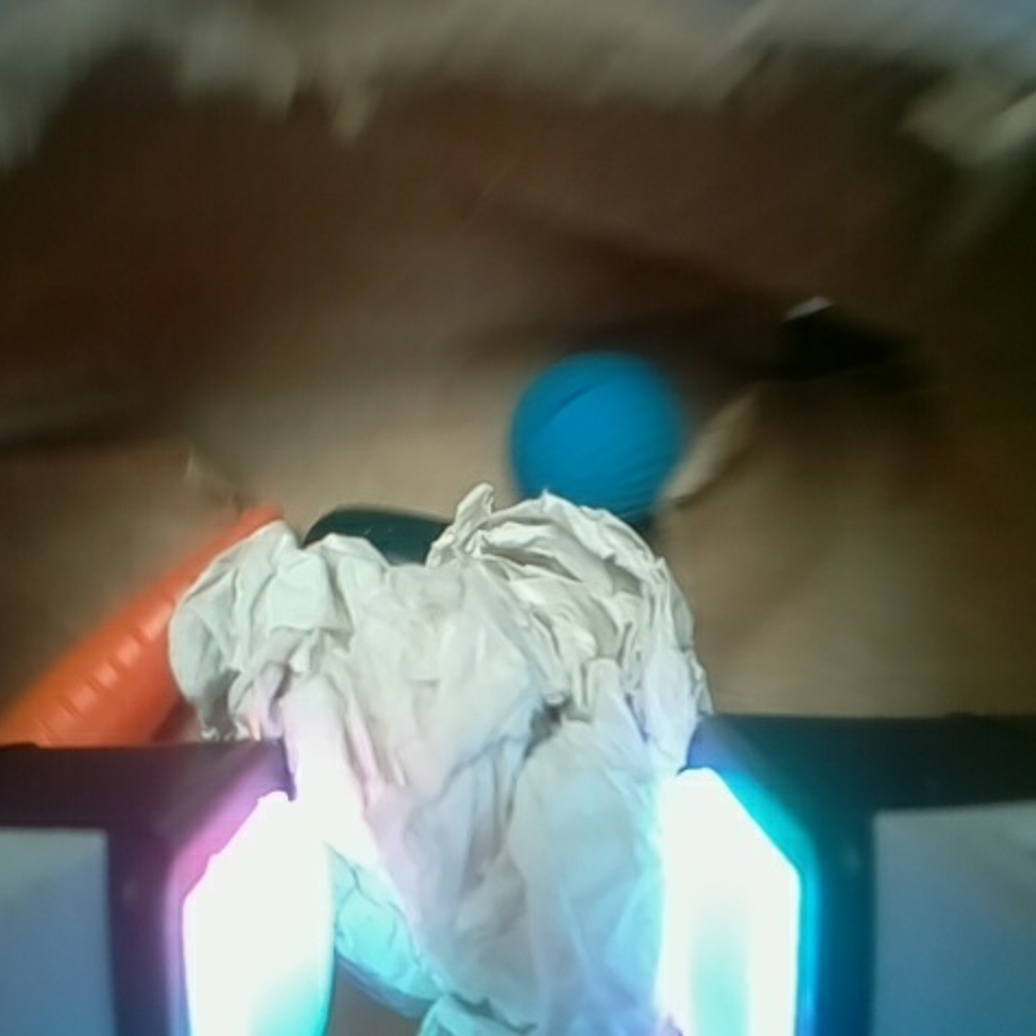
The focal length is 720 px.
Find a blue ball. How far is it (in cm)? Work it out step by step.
Position in the image: (596, 424)
Edges: (515, 410), (684, 452)
Apparent size = √((684 - 515)² + (452 - 410)²) = 174 px
True size ≈ 3.7 cm
Distance from the camera = focal length · true size / apparent size = 720 · 3.7 / 174 = 15.3 cm
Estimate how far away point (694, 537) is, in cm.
16.6
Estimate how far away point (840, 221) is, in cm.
10.4
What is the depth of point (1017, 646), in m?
0.14
